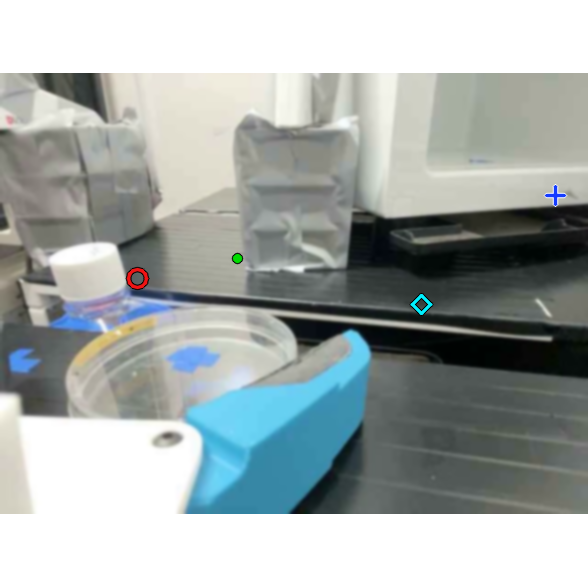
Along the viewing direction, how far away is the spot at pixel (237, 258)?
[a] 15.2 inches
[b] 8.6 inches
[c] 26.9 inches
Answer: a
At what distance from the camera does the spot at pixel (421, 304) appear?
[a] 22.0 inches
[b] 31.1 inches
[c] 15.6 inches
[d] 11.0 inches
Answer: d
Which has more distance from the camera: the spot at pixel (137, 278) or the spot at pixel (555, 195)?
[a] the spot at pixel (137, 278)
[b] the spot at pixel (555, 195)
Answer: b
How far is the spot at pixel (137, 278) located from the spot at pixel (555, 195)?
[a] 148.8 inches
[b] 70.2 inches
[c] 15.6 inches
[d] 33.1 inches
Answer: c
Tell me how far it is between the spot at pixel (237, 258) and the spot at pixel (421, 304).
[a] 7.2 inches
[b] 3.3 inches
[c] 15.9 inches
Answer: a
